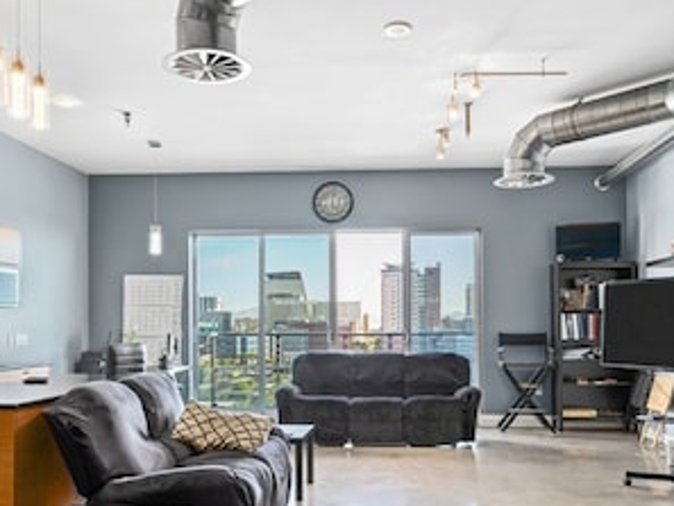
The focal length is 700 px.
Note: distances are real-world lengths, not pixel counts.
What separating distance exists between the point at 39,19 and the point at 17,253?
9.05 ft

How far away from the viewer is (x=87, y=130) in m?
6.85

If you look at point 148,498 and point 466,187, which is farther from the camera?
point 466,187

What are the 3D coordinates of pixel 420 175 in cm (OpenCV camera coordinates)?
(101, -90, 861)

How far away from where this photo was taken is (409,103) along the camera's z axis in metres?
6.08

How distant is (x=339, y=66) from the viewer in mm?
5225

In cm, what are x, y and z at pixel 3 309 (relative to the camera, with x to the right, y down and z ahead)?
(-316, 55, 655)

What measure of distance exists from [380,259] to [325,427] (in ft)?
8.32

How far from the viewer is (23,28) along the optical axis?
4.51m

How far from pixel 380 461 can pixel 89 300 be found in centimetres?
454

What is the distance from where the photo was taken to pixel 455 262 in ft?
28.1

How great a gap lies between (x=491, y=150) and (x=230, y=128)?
2835 millimetres

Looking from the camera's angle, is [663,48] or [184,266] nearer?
[663,48]

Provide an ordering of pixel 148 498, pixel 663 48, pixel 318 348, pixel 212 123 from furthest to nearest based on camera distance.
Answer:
pixel 318 348 → pixel 212 123 → pixel 663 48 → pixel 148 498

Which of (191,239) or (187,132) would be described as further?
(191,239)

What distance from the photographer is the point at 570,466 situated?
228 inches

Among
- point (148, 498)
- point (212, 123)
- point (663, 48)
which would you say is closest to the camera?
point (148, 498)

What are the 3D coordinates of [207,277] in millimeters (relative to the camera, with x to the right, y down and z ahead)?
(-1624, 339, 8737)

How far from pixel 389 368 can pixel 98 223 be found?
4.10m

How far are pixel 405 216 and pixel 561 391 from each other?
8.97ft

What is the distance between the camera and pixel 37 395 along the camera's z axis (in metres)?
3.33

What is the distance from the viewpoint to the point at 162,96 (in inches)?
232

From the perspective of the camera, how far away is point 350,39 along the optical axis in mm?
4732
